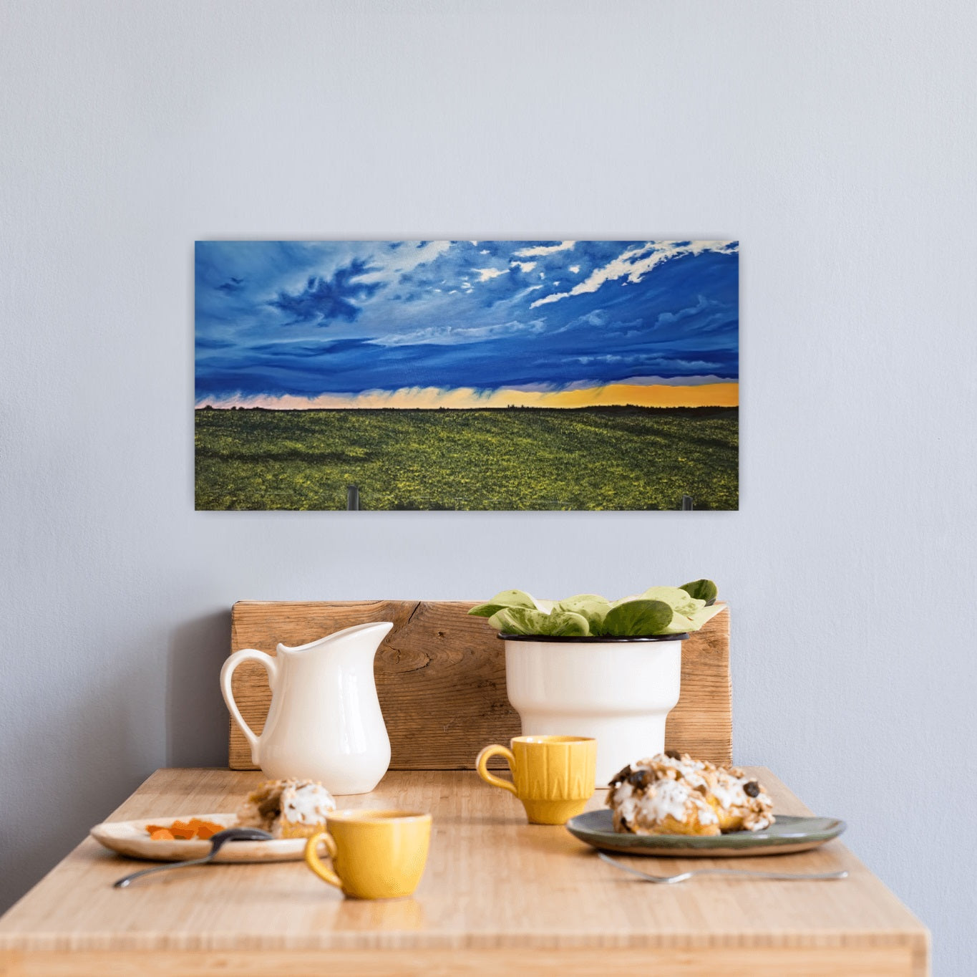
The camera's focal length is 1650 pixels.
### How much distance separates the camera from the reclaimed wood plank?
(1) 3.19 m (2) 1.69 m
2

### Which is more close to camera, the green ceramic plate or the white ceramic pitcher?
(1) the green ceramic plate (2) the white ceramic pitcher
1

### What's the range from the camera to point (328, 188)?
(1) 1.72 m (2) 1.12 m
1

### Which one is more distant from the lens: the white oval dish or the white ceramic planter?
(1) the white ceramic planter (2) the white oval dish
1

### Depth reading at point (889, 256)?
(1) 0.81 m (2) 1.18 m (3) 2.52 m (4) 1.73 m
4

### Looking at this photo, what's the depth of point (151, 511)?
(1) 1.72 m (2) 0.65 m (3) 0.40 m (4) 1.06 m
1

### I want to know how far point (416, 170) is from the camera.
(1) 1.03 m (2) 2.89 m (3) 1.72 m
3

